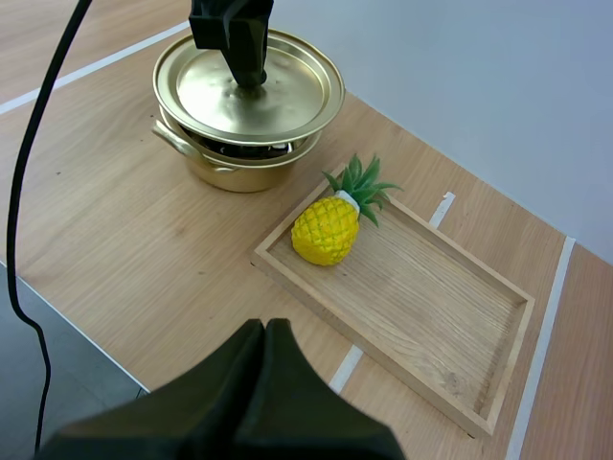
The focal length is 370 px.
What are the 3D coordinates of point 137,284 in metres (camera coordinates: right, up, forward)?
(-0.154, -0.046, 0.333)

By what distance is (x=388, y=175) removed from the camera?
0.474m

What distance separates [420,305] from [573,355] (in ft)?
0.601

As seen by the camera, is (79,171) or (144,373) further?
(79,171)

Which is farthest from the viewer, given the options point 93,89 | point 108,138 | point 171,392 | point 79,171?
point 93,89

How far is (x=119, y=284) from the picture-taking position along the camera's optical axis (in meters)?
0.330

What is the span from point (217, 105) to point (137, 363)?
23.0 cm

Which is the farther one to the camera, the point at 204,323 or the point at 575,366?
the point at 575,366

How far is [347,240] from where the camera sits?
338 mm

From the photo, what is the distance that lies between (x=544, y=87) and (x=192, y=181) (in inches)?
15.51

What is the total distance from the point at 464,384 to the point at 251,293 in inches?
8.54

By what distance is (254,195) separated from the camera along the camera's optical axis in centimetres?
41.2

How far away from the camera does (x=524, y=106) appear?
42.4 cm

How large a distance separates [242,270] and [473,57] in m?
0.350

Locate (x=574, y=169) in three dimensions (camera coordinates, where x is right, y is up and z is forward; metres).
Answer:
(0.313, 0.075, 0.436)

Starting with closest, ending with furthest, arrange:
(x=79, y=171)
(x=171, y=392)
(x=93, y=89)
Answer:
(x=171, y=392), (x=79, y=171), (x=93, y=89)

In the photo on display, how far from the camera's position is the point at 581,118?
0.399 meters

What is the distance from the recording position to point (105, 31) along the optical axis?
1.611 ft

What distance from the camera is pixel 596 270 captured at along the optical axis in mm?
473

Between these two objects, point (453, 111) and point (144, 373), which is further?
point (453, 111)

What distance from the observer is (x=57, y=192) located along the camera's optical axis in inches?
14.18

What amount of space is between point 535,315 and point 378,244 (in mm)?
196

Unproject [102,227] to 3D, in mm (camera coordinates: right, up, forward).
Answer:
(-197, 5, 352)
